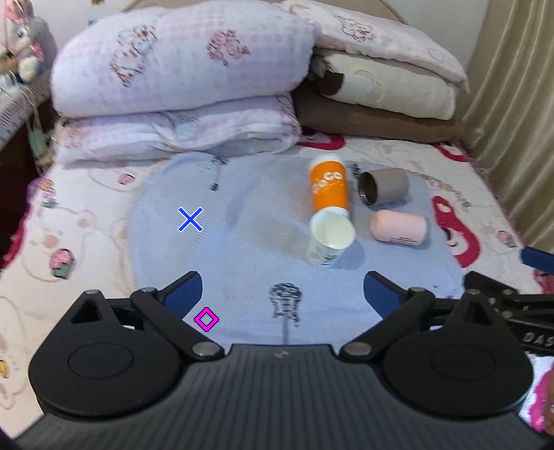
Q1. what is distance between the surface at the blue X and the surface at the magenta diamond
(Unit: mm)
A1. 191

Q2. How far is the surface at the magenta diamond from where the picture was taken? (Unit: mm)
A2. 346

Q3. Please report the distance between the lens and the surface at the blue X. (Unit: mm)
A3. 457

